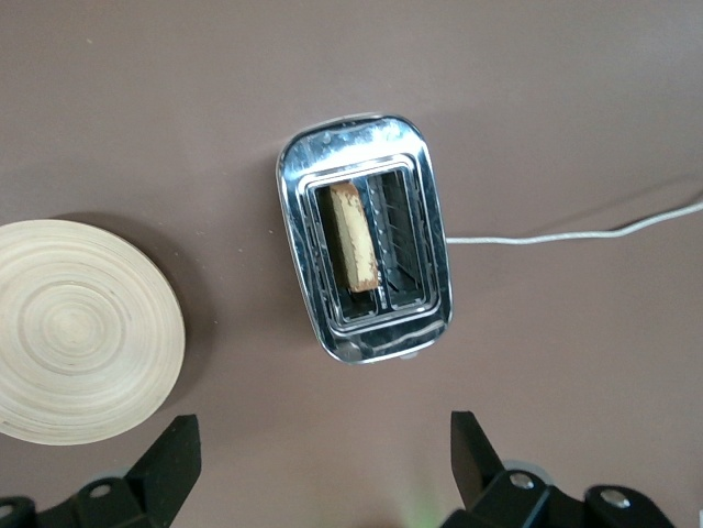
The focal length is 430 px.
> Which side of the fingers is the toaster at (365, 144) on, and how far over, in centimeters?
2.4 cm right
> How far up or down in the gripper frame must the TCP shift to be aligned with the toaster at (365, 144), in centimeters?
14.5 cm up
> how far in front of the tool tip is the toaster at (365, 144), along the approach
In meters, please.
0.257 m
